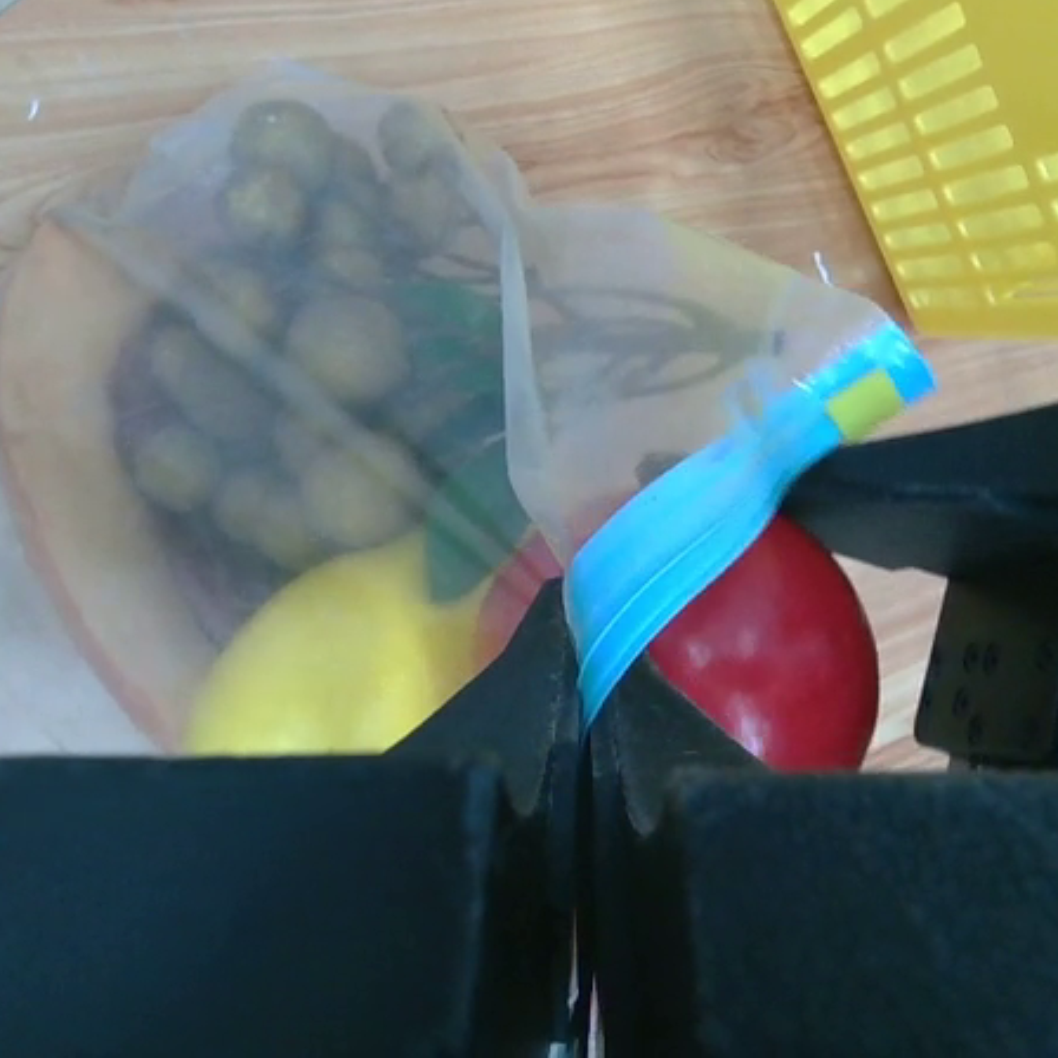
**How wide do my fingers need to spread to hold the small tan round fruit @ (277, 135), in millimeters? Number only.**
36

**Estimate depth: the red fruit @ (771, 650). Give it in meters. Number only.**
0.165

